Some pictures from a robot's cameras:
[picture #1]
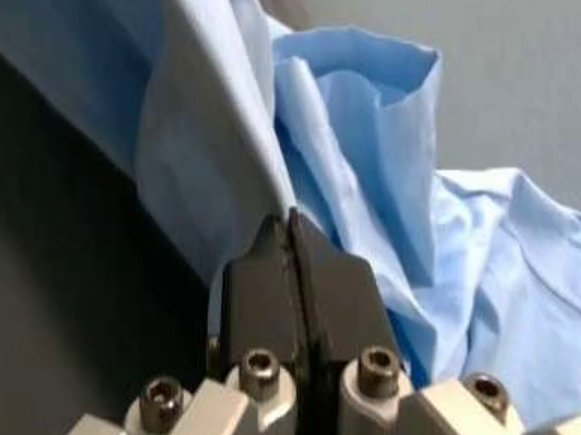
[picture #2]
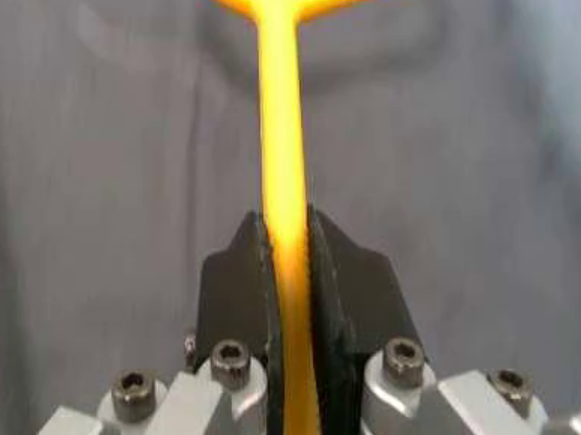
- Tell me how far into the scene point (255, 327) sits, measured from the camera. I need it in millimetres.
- about 95 mm
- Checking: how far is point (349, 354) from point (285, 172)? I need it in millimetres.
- about 51 mm
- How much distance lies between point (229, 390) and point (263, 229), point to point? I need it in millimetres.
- about 46 mm
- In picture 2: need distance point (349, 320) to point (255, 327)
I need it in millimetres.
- about 19 mm
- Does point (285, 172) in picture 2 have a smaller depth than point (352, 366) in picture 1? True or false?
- false
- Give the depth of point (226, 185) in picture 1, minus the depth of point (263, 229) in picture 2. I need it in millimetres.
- 27 mm
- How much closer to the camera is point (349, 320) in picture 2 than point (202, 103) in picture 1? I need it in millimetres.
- 42 mm
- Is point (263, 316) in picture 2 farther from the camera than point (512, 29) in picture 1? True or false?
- false
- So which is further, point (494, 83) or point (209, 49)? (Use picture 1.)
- point (494, 83)
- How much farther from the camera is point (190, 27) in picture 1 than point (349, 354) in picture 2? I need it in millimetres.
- 38 mm
